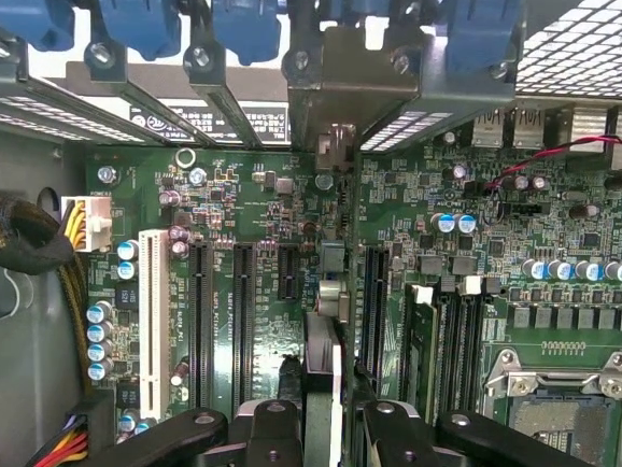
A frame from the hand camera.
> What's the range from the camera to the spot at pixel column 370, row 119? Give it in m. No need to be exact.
About 0.12m.
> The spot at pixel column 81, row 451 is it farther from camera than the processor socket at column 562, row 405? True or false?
false
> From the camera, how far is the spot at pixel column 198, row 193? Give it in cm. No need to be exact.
Its depth is about 20cm.
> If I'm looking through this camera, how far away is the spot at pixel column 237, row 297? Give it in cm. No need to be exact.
The camera is 20cm from the spot at pixel column 237, row 297.
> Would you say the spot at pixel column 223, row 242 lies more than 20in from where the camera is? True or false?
false
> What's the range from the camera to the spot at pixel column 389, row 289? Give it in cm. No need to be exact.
That's 20cm.
